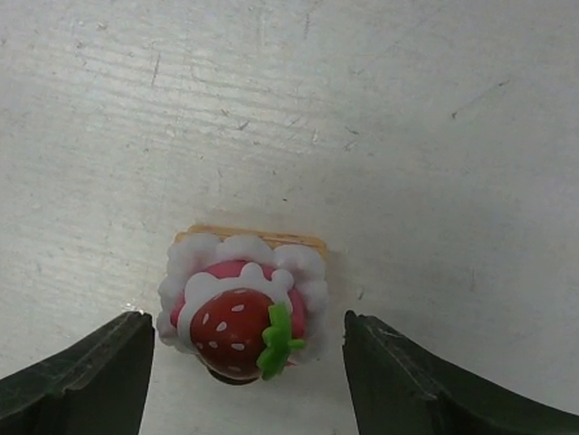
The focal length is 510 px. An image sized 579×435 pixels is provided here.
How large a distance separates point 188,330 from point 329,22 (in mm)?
112

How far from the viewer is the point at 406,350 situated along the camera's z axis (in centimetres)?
10.9

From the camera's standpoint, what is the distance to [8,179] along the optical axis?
0.177m

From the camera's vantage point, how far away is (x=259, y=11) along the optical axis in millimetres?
173

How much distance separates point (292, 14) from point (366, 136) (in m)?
0.047

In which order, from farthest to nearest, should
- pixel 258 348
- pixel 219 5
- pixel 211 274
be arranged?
pixel 219 5 > pixel 211 274 > pixel 258 348

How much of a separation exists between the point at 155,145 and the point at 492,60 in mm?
116

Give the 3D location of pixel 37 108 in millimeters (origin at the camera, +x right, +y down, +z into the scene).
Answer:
(-89, -38, 175)

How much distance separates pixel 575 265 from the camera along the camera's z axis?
18.2 cm

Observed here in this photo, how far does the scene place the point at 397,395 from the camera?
0.332 ft

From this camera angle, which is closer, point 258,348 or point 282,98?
point 258,348

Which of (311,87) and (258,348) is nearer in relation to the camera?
(258,348)

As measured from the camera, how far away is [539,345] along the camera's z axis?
18.5cm

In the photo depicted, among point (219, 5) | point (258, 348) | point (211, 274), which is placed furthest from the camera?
point (219, 5)

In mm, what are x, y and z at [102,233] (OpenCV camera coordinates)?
(-67, 6, 179)

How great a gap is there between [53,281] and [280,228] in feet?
0.279

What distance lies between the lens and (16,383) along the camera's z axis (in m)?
0.084

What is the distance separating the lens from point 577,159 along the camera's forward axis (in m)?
0.179

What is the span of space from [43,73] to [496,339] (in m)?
0.184

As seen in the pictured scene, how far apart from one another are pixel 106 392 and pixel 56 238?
0.094m

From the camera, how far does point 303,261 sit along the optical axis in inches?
5.86

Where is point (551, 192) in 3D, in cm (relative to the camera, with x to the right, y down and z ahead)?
(8.8, -0.8, 18.0)
